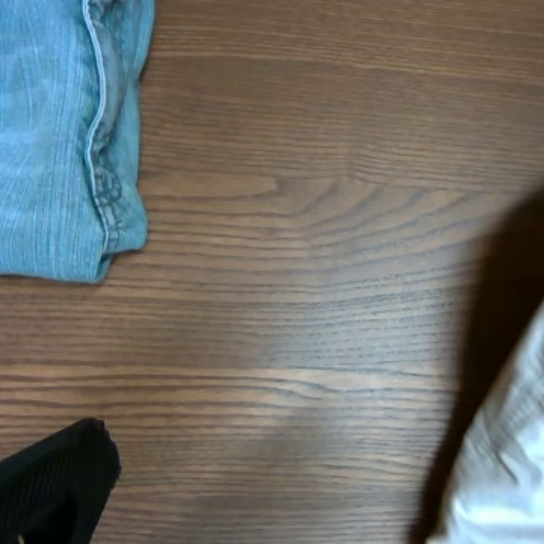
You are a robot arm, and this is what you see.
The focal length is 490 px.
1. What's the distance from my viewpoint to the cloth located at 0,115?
I'd estimate 270 mm.
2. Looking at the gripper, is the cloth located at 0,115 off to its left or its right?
Easy: left.
